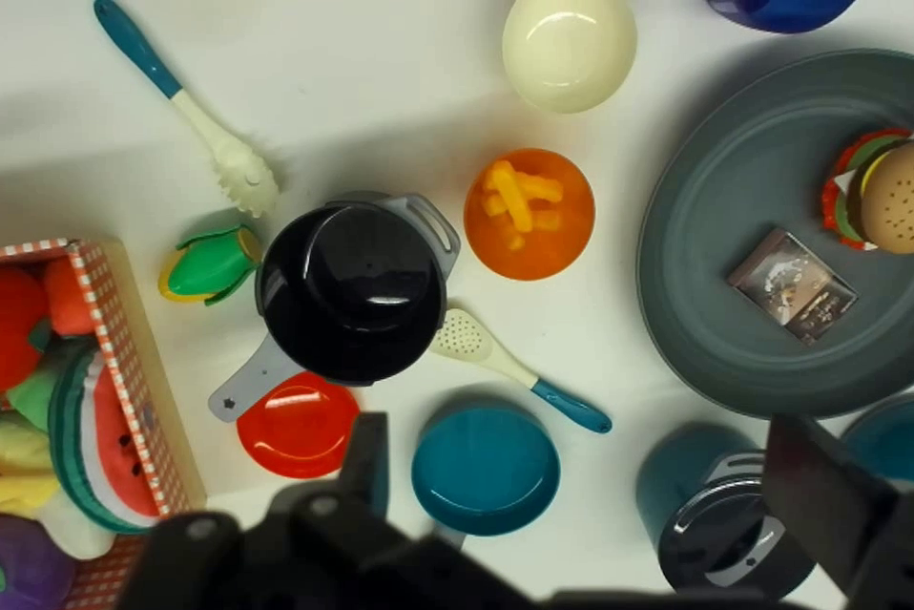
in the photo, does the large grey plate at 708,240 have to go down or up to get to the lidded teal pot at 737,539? Down.
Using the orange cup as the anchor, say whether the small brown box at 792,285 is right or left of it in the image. Right.
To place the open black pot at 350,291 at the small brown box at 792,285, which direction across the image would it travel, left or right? Right.
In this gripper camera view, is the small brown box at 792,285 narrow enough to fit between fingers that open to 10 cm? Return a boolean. True
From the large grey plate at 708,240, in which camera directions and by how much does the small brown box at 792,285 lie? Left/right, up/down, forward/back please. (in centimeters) 5.5 cm right, 3.3 cm down, 0.7 cm back.
